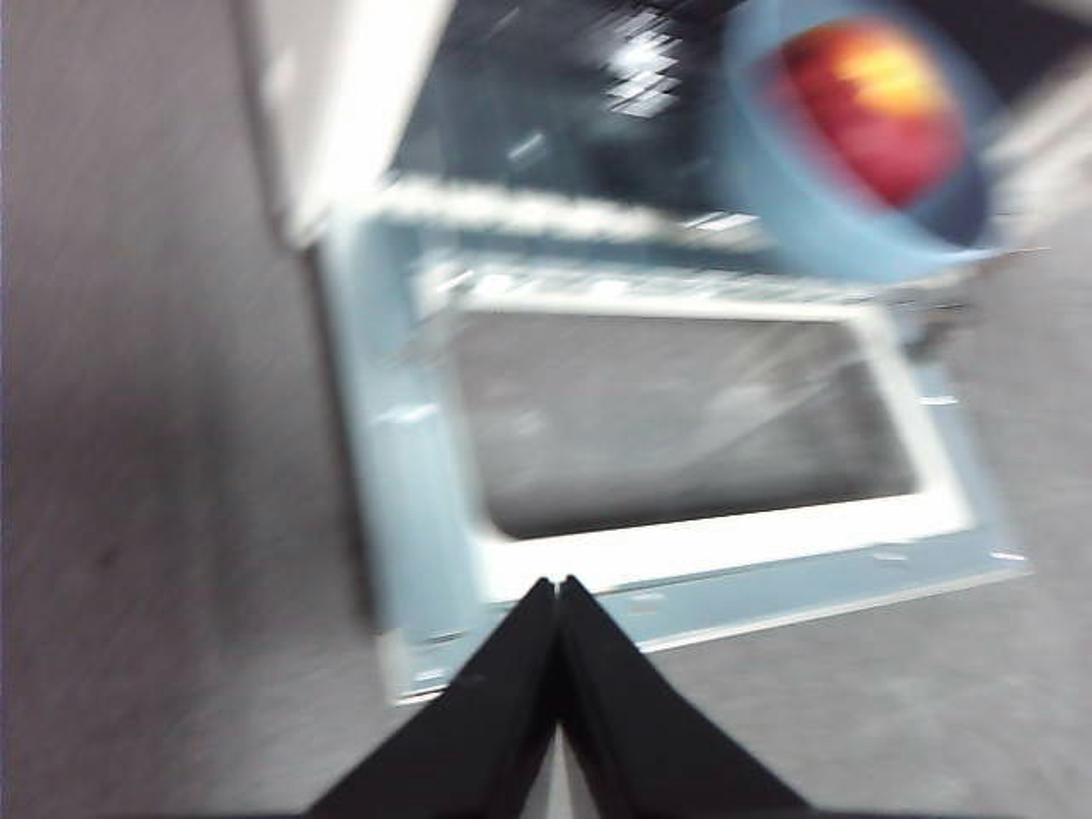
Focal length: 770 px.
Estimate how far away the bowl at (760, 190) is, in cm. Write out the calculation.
Real span: about 11.7 cm
Edge pixels: (710, 141), (988, 141)
Span in pixels = 988 - 710 = 278 px
Depth = focal length * real span / span in pixels = 770 * 11.7 / 278 = 32.4 cm
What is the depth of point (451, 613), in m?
0.23
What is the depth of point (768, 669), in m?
0.32
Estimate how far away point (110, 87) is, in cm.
29.9
